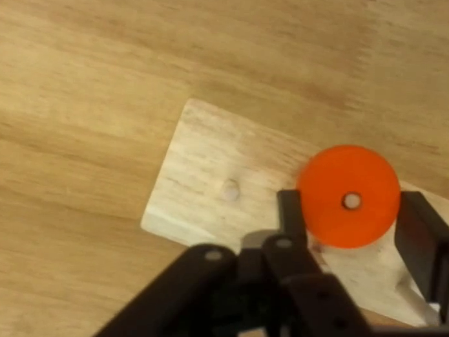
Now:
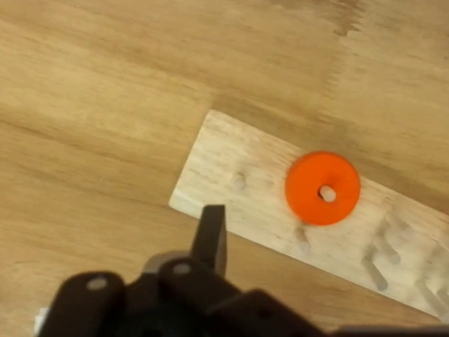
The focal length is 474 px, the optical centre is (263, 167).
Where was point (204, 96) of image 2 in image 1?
[200, 78]
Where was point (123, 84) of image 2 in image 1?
[95, 65]
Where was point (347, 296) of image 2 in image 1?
hidden
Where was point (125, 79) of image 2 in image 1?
[97, 58]
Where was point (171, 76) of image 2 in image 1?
[157, 53]
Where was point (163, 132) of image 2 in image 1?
[148, 127]
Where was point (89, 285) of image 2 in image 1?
on the gripper
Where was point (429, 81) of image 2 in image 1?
out of view
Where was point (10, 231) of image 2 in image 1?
out of view
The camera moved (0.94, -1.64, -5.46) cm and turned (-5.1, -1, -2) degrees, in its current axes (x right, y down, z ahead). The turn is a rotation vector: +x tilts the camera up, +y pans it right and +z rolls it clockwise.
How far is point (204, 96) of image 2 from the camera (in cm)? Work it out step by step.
Match in image 1: (200, 78)
Lens distortion: small
Corrected for the turn = (200, 78) rotated by (5.1, 1, 2) degrees = (211, 32)
Disparity in y = 32 − 96 = -64 px
Pixels from centre = 32 − 167 = -135 px
Depth = (focal length × move down − pixels from centre × move ahead) ÷ disparity = (474 × (-1.64) − (-135) × (-5.46)) ÷ (-64) = (-777.36 − 737.1) ÷ (-64) = -1514.46 ÷ (-64) = 23.7 cm
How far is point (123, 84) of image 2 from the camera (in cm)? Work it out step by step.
Match in image 1: (95, 65)
Lens distortion: small
Corrected for the turn = (95, 65) rotated by (5.1, 1, 2) degrees = (105, 15)
Disparity in y = 15 − 84 = -69 px
Pixels from centre = 15 − 167 = -152 px
Depth = (focal length × move down − pixels from centre × move ahead) ÷ disparity = (474 × (-1.64) − (-152) × (-5.46)) ÷ (-69) = (-777.36 − 829.92) ÷ (-69) = -1607.28 ÷ (-69) = 23.3 cm
